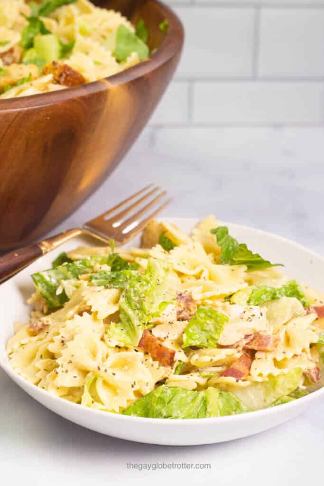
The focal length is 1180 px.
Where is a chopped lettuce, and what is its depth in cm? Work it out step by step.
Position in the image: (186, 404)
Edge pixels: (124, 410), (246, 406)
Span in the image = √((246 − 124)² + (410 − 406)²) = 122 px
Real span ≈ 6.5 cm
Depth = focal length × real span ÷ span in the image = 1180 × 6.5 ÷ 122 = 62.9 cm
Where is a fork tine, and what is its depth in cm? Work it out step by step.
Position in the image: (121, 204)
Edge pixels: (85, 223), (153, 184)
Span in the image = √((153 − 85)² + (223 − 184)²) = 78 px
Real span ≈ 5.4 cm
Depth = focal length × real span ÷ span in the image = 1180 × 5.4 ÷ 78 = 81.7 cm
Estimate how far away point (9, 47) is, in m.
0.813
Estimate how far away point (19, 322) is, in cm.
69.7
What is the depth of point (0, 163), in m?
0.717
